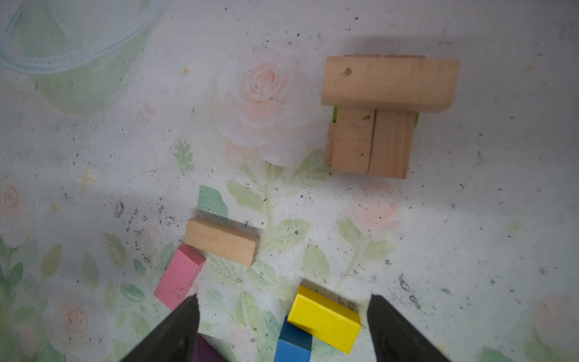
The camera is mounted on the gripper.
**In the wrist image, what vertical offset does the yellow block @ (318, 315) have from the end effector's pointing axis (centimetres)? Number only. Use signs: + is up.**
-9.0

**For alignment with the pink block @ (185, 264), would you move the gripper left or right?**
left

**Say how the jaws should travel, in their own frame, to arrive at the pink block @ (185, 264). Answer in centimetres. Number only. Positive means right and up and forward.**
(-9.9, -7.0, +9.4)

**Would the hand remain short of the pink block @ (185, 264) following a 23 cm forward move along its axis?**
No.

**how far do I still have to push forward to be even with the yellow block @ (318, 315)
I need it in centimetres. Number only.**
5.4

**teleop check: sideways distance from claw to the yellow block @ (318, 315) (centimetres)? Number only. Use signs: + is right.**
+3.3

